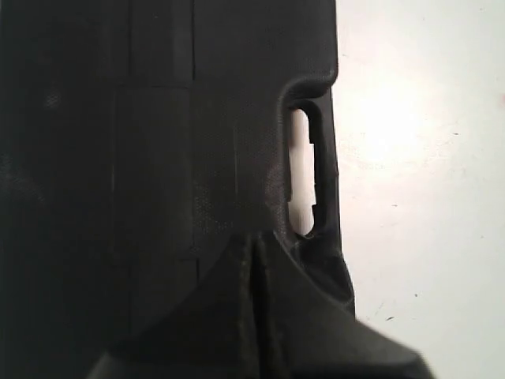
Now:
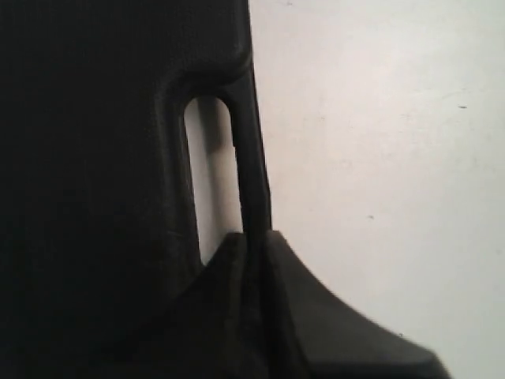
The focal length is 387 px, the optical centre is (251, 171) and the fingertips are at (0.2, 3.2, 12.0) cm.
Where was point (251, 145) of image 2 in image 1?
[328, 140]
